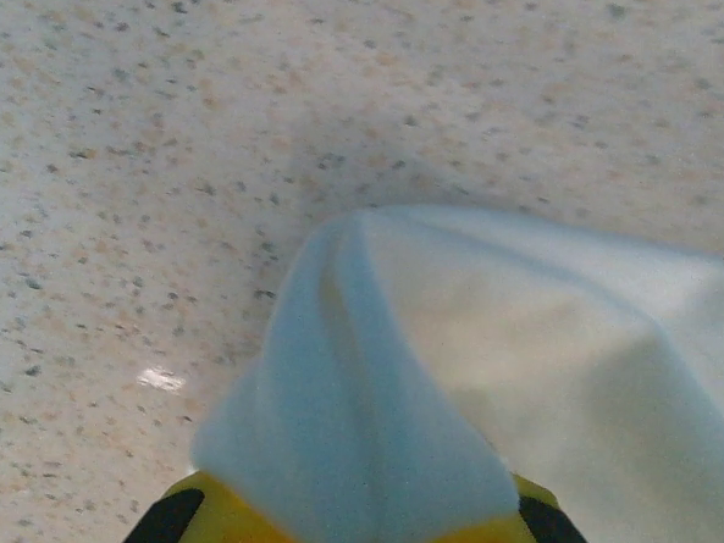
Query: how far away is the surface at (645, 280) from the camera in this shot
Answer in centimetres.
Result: 13.3 centimetres.
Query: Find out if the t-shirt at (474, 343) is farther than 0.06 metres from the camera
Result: Yes.
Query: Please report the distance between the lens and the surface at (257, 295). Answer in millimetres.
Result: 129 millimetres.
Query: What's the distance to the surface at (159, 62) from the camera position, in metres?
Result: 0.114 metres.
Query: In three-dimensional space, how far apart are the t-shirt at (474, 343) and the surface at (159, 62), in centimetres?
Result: 11.1 centimetres.
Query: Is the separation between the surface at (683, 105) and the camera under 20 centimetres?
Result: Yes.
